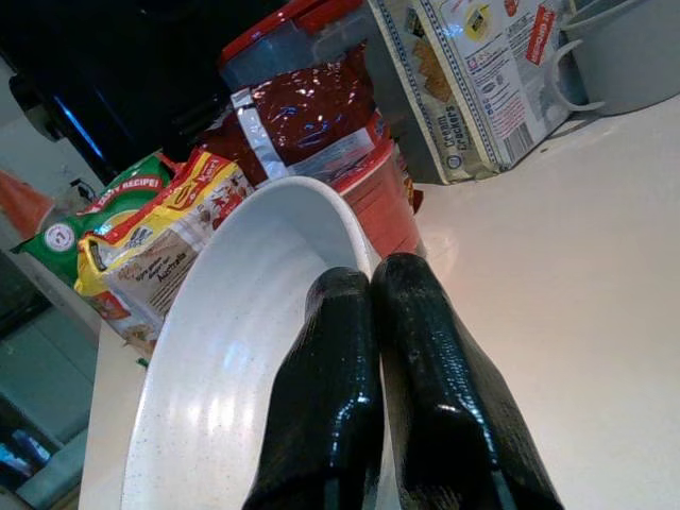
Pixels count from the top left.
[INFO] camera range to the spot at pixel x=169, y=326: 22.5 cm
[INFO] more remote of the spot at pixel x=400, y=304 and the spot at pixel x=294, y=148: The spot at pixel x=294, y=148
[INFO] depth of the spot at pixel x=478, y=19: 32.5 cm
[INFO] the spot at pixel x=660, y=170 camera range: 25.6 cm
